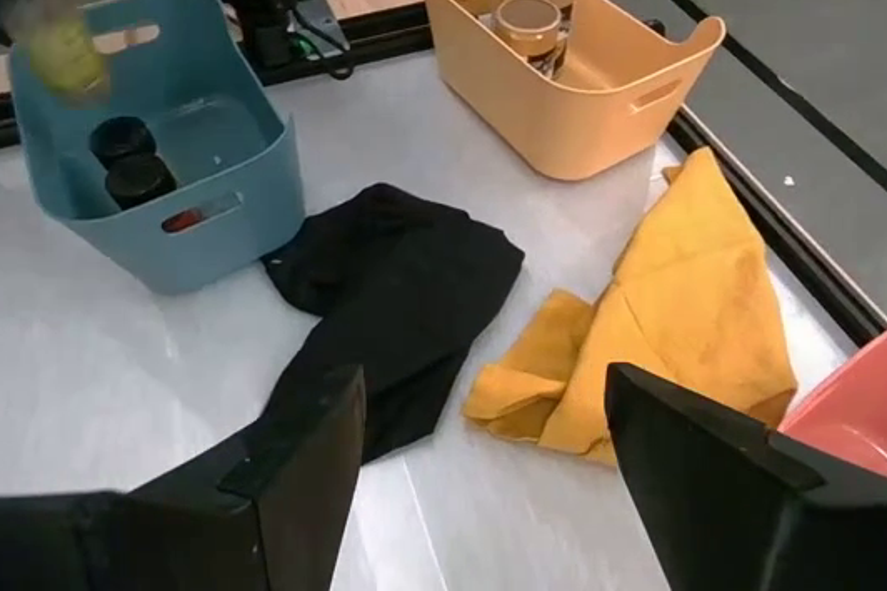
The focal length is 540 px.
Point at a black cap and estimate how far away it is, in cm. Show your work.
Location: (120, 139)
Endpoints: (90, 149), (149, 131)
Span in the image = √((149 − 90)² + (149 − 131)²) = 62 px
True span ≈ 4.7 cm
Distance from the camera = focal length × true span ÷ span in the image = 540 × 4.7 ÷ 62 = 40.9 cm
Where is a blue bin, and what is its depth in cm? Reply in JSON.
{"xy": [187, 87], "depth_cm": 58.1}
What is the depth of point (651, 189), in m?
0.519
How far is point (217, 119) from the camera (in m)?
0.581
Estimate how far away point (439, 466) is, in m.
0.379
